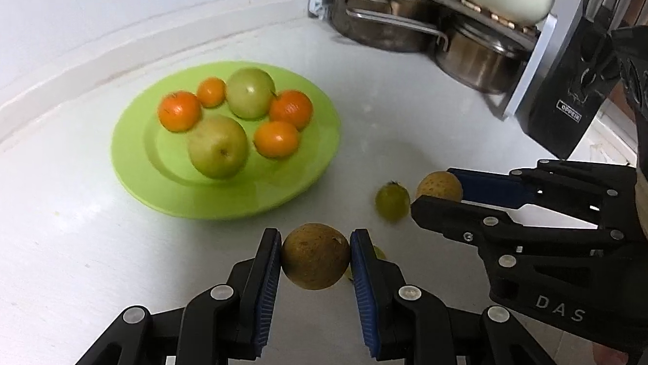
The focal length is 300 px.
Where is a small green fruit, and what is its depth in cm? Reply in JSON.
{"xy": [393, 201], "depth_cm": 22.1}
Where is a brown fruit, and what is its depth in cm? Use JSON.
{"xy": [315, 255], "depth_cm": 10.7}
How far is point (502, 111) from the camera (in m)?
0.391
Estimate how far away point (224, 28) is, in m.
0.430
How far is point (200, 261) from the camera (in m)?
0.191
